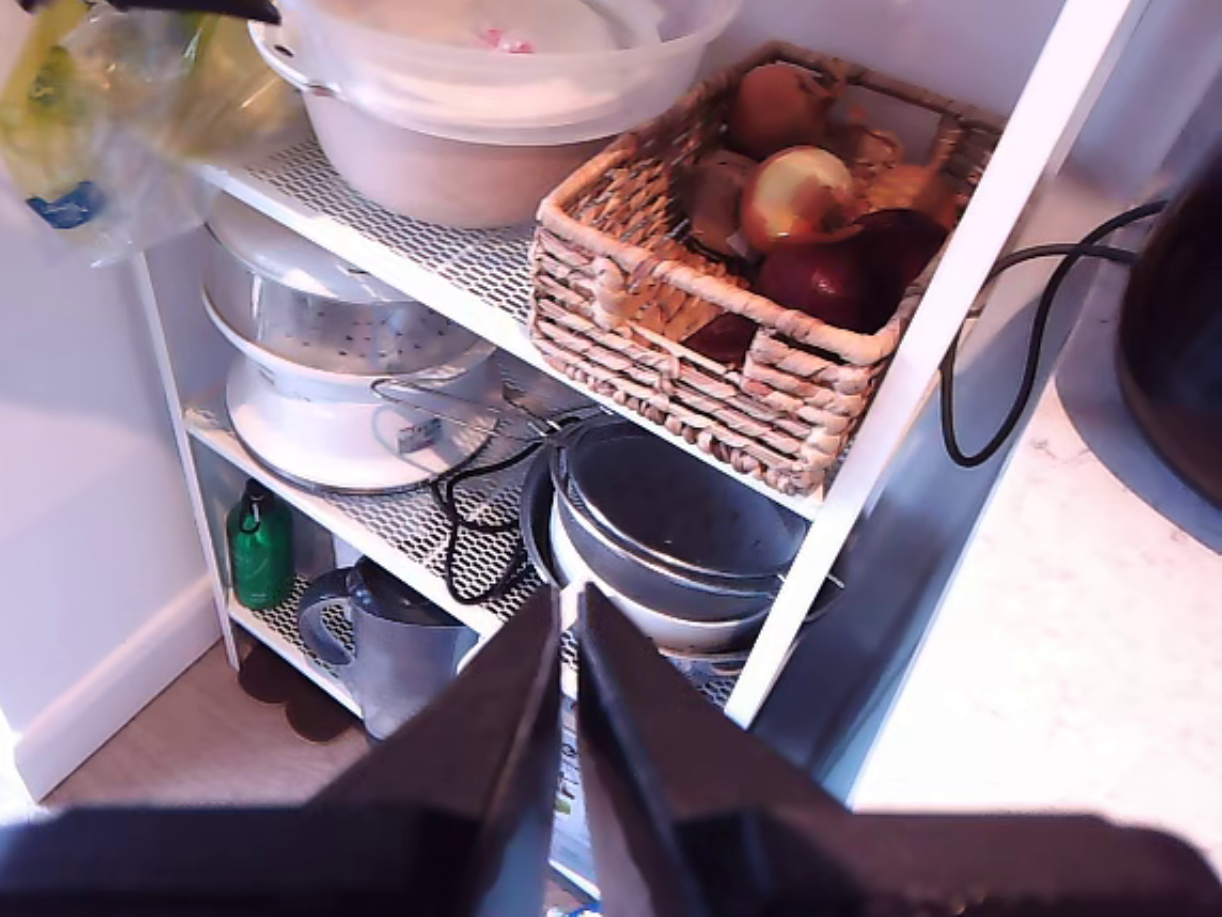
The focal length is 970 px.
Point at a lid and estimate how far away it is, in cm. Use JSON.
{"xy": [255, 238], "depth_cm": 74.0}
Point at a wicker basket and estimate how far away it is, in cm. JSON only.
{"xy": [620, 287], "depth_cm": 50.3}
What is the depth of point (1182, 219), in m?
0.411
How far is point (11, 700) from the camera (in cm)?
103.2
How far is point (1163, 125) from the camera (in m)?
0.617
